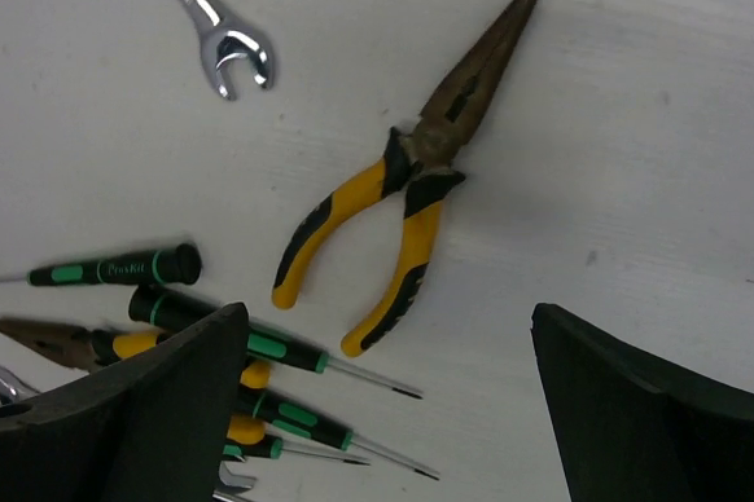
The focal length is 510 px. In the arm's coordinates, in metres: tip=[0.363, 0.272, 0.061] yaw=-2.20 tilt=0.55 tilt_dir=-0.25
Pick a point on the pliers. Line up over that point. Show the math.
Pliers: pixel (417, 158)
Going straight down, the gripper lands at: (421, 245)
Gap right in the picture: about -0.001 m
Gap up in the picture: about 0.035 m
Picture right, in the arm's axes = (cos(yaw), sin(yaw)) = (cos(-2.20), sin(-2.20)) = (-0.589, -0.808)
Picture up, in the arm's axes = (-sin(yaw), cos(yaw)) = (0.808, -0.589)
Move = gap right * picture right + gap up * picture up = -0.001 * (-0.589, -0.808) + 0.035 * (0.808, -0.589) = (0.029, -0.020) m
Goal = tip + move = (0.363, 0.272) + (0.029, -0.020) = (0.392, 0.252) m
Distance to move = sqrt(0.029^2 + (-0.020)^2) = 0.035 m
Lined up already (within 0.02 m)? 0.035 >= 0.02, so no
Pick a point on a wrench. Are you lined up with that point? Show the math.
Wrench: pixel (227, 38)
Going straight down, the gripper lands at: (421, 245)
Gap right in the picture: about -0.079 m
Gap up in the picture: about 0.080 m
Picture right, in the arm's axes = (cos(yaw), sin(yaw)) = (cos(-2.20), sin(-2.20)) = (-0.589, -0.808)
Picture up, in the arm's axes = (-sin(yaw), cos(yaw)) = (0.808, -0.589)
Move = gap right * picture right + gap up * picture up = -0.079 * (-0.589, -0.808) + 0.080 * (0.808, -0.589) = (0.111, 0.017) m
Goal = tip + move = (0.363, 0.272) + (0.111, 0.017) = (0.474, 0.289) m
Distance to move = sqrt(0.111^2 + 0.017^2) = 0.112 m
Lined up (within 0.02 m)? 0.112 >= 0.02, so no
